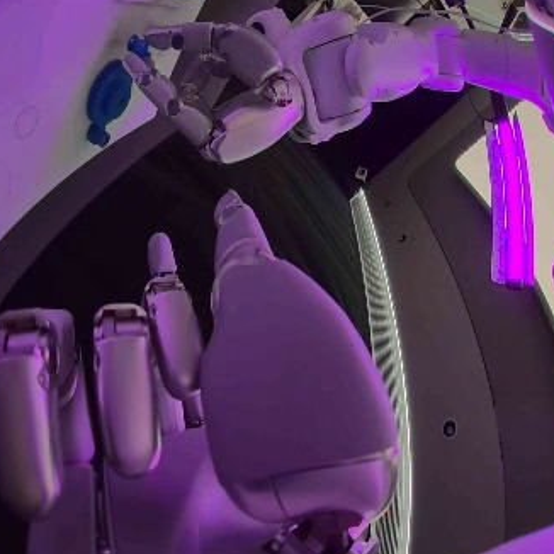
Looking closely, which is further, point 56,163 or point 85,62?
point 56,163

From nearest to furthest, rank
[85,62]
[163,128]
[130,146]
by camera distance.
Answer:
[85,62], [130,146], [163,128]

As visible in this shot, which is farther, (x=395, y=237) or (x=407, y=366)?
(x=395, y=237)

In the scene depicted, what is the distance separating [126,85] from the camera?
0.164m

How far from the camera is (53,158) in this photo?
13.5cm

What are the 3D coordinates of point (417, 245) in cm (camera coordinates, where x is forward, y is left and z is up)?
(179.4, -119.1, 21.6)

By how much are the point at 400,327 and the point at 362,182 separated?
191.8 cm

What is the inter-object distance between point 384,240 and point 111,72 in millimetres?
2328

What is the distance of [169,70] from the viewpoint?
0.253 metres

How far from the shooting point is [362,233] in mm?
2458

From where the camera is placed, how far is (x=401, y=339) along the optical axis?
4.802 feet

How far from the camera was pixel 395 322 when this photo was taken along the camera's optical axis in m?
1.576

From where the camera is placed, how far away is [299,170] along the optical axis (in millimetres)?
1934

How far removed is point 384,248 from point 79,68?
7.476 feet

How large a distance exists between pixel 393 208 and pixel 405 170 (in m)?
0.518

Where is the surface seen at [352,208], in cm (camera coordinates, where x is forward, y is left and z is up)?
(290.3, -99.1, 70.2)

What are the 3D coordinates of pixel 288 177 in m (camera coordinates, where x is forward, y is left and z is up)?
(1.631, -0.095, 0.575)

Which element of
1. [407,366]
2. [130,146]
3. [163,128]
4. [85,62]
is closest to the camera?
[85,62]

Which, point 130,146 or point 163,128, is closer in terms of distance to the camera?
point 130,146

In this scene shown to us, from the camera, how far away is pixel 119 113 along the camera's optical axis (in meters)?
0.178

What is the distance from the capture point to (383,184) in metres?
2.650

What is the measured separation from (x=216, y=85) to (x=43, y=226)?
0.552 metres

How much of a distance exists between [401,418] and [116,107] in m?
1.529
